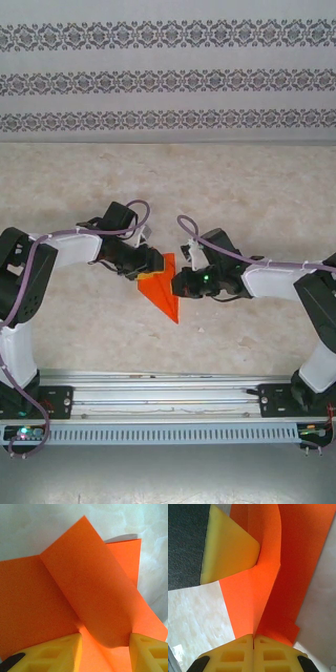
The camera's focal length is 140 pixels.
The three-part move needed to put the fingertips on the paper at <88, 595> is 1 cm to the left, 4 cm up and 0 cm back.
